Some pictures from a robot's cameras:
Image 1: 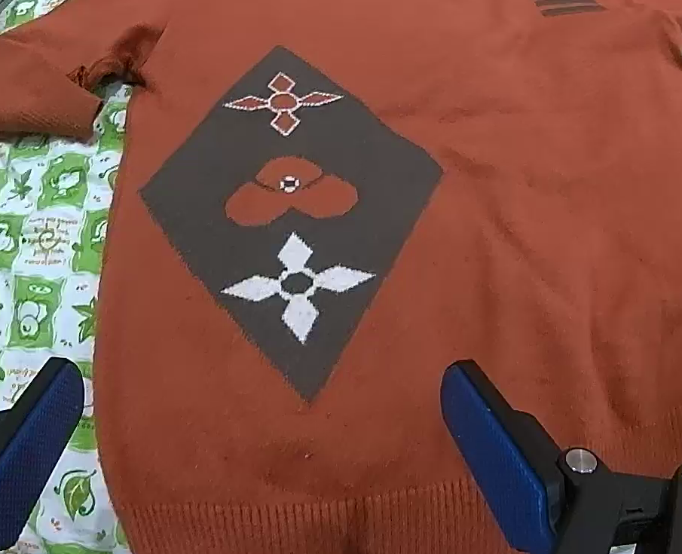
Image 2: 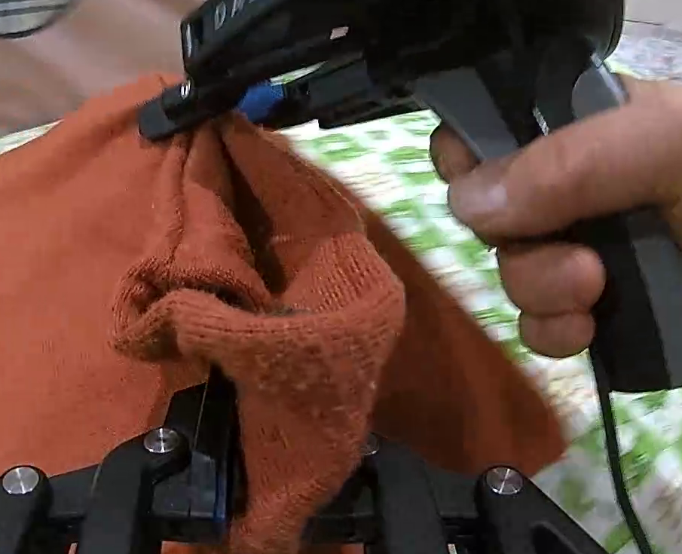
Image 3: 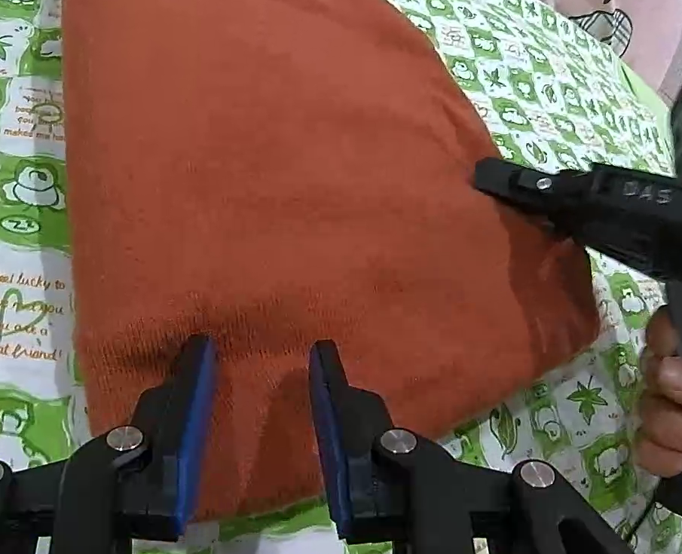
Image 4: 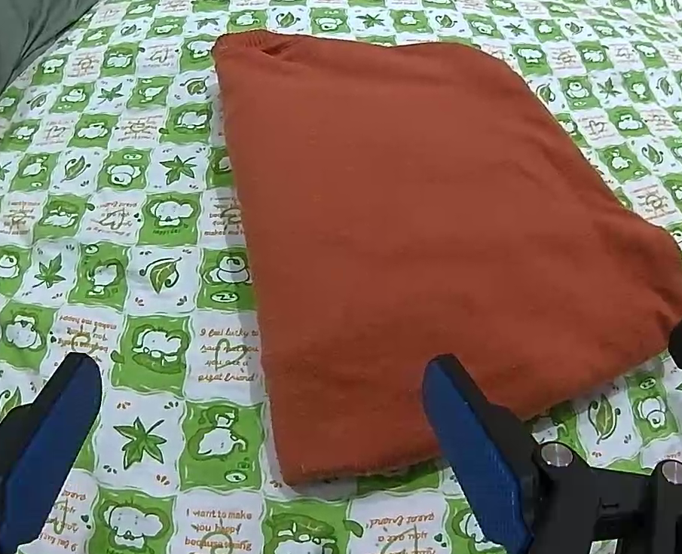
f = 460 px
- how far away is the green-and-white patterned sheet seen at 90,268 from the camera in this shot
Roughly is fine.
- 10 inches
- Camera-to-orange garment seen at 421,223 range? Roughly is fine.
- 9 inches
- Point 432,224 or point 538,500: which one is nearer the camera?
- point 538,500
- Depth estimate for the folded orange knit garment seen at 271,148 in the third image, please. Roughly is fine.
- 7 inches
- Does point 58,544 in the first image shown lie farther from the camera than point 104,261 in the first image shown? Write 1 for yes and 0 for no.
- 0
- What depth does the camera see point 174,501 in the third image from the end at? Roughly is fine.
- 3 inches
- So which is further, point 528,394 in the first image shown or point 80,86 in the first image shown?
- point 80,86 in the first image shown
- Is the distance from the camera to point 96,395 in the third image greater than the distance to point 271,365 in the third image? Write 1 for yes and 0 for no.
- 0
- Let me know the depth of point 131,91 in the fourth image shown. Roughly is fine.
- 14 inches
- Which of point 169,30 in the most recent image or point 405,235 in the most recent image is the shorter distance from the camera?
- point 405,235 in the most recent image
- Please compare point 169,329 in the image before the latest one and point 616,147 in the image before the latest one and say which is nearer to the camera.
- point 169,329 in the image before the latest one
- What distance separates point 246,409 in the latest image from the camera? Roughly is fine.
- 8 inches
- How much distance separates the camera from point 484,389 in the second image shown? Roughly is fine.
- 8 inches
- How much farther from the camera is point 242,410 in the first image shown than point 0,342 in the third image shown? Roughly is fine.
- 3 inches
